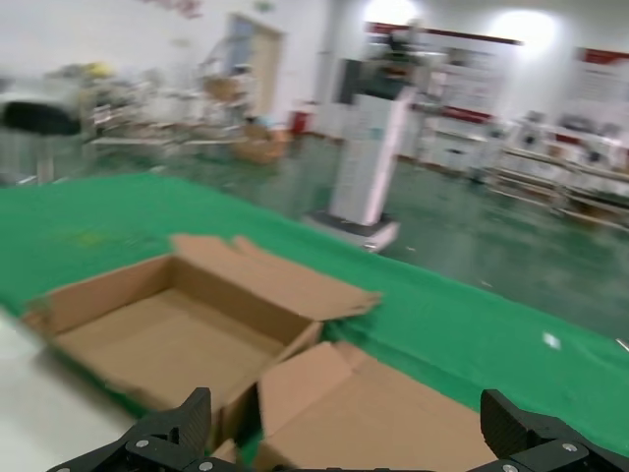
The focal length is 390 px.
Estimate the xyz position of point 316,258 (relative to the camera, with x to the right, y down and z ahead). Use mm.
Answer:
(1, 40, 775)

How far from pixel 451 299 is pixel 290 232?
0.370 metres

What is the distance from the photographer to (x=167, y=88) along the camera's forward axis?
4.916 m

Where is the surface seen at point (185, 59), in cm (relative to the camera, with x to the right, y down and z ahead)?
(-172.8, -235.1, 502.8)

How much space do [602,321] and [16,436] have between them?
332.7 centimetres

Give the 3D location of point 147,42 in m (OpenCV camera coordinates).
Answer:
(-2.018, -2.338, 4.561)

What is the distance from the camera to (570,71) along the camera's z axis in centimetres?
563.8

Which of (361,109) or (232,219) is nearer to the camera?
(232,219)

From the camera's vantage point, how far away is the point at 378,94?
95.89 inches

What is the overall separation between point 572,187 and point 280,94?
4829mm

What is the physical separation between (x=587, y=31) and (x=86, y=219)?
7053 millimetres

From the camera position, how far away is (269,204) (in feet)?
12.478

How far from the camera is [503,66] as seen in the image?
5.916 metres

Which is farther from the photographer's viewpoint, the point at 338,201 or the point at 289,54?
the point at 289,54

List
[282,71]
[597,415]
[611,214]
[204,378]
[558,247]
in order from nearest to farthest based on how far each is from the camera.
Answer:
[204,378] → [597,415] → [558,247] → [611,214] → [282,71]

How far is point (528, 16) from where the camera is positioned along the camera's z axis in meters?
5.647

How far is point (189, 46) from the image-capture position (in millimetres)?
5019

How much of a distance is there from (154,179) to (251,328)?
0.685 meters

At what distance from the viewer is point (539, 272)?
333.9cm

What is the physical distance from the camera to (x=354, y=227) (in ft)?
8.561

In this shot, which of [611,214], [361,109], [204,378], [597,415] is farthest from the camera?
[611,214]

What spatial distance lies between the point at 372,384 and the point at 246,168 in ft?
15.187
